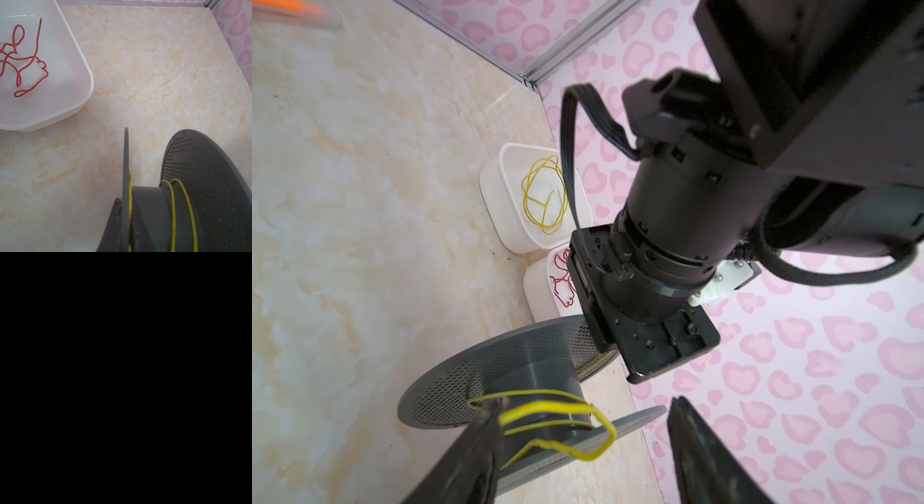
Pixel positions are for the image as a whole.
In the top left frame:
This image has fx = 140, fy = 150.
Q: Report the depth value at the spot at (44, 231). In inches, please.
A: Looks like 8.7 in.
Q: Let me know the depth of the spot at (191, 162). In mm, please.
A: It's roughly 130 mm from the lens.
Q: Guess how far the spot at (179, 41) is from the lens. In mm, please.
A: Estimated at 446 mm.
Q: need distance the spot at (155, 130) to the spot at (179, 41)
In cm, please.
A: Roughly 29.5 cm.
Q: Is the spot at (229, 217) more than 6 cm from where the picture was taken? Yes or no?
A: yes
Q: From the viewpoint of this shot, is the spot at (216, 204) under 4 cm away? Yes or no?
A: no
